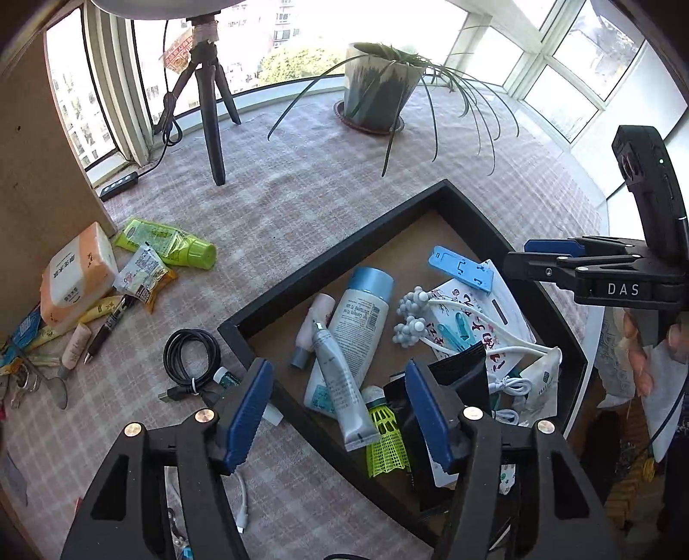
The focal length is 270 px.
How far is the black tray at (467, 214) from where the picture was taken? In centimeters, please. Return JSON.
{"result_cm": 30.6}

Give me the depth of point (514, 340). In centimeters, please. Return JSON.
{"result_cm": 24.1}

Is the desk at (301, 202) further away from the camera than point (142, 253)? Return JSON.
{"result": true}

The bottle at (360, 318) vs point (524, 220): is the first one nearer the camera? Return JSON.
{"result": true}

